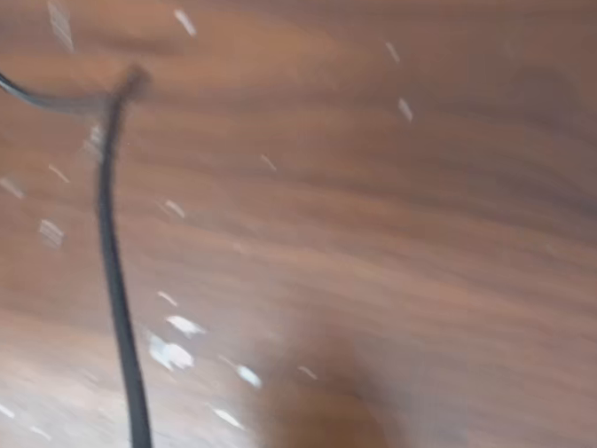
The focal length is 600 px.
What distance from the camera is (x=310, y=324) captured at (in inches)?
7.57

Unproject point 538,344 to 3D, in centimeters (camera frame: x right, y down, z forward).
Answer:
(6.0, 3.0, 18.7)

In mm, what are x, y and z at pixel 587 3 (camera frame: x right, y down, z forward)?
(69, -53, 177)

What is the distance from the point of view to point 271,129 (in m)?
0.187

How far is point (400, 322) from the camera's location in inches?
7.47

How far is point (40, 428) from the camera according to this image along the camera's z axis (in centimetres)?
20.5

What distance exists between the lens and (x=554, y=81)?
17.9 centimetres

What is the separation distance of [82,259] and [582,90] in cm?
15.1

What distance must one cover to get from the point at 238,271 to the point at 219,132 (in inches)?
1.64

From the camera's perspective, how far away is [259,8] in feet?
0.601

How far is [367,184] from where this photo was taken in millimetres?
186

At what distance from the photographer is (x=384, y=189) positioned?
0.611 ft

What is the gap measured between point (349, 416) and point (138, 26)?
13.1 cm

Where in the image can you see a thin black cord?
[112, 255]

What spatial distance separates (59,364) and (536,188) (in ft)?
0.511
